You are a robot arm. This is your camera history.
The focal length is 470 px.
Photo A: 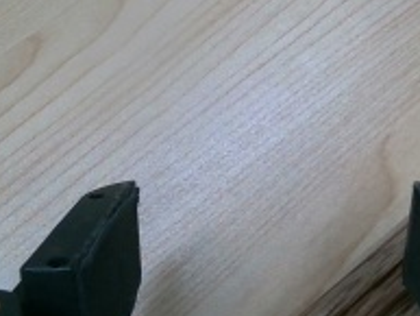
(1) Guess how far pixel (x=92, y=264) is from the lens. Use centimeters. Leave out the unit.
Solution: 7.0
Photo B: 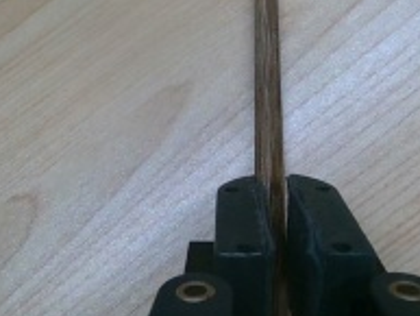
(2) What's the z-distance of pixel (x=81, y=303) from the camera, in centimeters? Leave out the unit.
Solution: 11.5
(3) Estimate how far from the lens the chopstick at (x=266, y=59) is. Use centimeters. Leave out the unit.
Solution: 12.8
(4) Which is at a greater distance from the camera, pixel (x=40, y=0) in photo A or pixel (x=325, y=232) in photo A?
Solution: pixel (x=40, y=0) in photo A
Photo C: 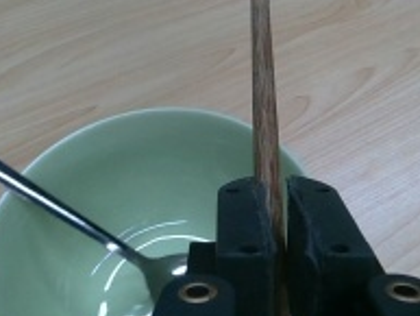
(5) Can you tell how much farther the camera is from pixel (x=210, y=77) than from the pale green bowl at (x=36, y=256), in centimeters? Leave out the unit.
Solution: 12.3
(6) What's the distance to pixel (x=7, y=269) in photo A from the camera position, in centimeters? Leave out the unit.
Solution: 11.8
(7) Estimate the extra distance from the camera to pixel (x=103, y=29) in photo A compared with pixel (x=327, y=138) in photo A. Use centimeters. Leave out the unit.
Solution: 2.0
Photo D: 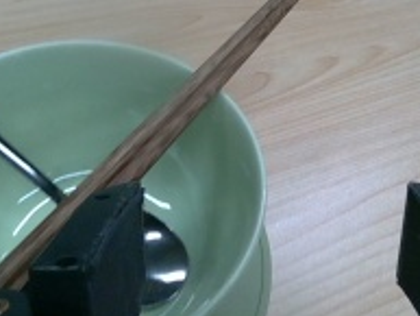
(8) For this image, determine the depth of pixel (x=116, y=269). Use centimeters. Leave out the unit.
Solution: 8.0
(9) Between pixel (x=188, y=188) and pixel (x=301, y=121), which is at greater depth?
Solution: pixel (x=301, y=121)
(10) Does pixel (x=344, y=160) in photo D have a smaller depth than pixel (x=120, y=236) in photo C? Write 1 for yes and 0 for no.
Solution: 0
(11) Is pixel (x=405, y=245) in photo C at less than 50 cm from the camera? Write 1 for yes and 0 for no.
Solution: 1
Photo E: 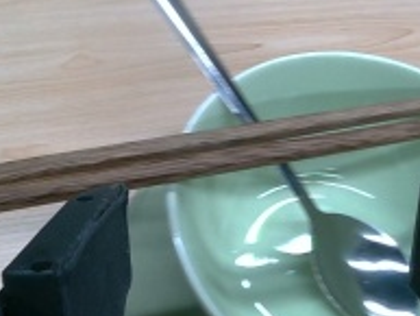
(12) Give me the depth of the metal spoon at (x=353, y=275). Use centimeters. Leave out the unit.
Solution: 16.7
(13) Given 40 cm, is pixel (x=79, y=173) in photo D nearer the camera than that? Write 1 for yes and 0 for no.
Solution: 1
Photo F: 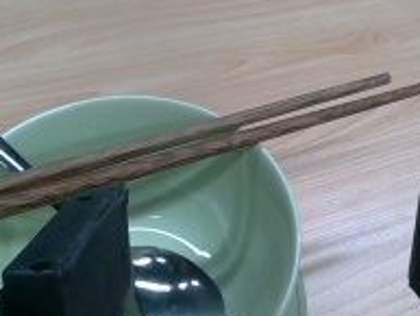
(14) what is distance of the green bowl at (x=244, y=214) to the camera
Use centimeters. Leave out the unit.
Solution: 19.2
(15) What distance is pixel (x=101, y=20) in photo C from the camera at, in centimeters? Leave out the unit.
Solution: 35.0
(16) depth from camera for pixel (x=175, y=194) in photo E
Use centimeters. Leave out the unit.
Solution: 13.8
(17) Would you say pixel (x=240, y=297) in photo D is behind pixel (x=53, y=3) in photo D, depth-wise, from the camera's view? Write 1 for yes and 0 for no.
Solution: 0
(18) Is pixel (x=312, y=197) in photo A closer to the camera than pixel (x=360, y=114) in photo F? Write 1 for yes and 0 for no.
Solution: 1
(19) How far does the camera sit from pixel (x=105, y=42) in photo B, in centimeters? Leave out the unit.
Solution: 13.9
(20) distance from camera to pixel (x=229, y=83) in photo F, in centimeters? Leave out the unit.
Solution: 30.7
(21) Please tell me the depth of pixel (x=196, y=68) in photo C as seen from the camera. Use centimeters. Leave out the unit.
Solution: 31.3
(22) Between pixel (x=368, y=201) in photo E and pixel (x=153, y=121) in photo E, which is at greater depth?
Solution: pixel (x=153, y=121) in photo E
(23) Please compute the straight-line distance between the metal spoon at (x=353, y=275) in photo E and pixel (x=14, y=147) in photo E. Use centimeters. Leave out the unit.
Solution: 16.7
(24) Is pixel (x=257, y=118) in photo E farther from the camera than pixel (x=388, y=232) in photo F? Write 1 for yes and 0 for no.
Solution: 0
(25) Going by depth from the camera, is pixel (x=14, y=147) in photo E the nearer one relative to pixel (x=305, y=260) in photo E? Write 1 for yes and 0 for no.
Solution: 0
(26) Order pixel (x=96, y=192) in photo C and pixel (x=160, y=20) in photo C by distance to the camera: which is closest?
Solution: pixel (x=96, y=192) in photo C
